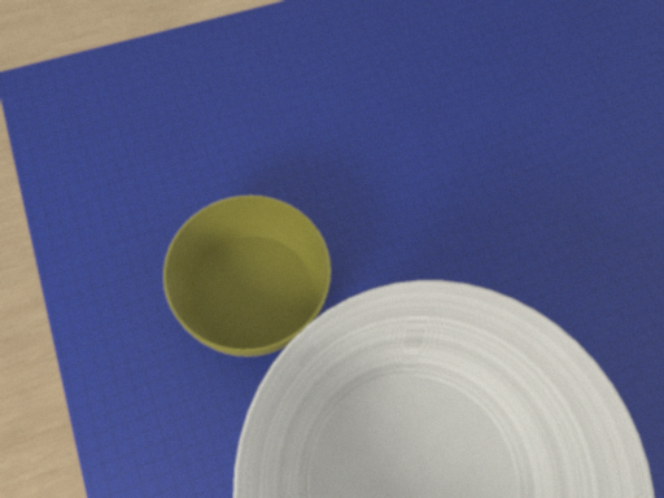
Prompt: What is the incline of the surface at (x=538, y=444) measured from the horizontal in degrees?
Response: 59 degrees

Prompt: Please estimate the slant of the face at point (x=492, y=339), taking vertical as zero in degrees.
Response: 23 degrees

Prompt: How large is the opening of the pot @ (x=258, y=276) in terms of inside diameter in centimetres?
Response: 12.3 centimetres

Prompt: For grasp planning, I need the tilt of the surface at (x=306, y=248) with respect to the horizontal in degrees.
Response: 74 degrees

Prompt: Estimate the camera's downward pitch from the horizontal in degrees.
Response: 68 degrees

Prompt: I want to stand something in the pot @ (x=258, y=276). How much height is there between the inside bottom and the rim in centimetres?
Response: 5.4 centimetres

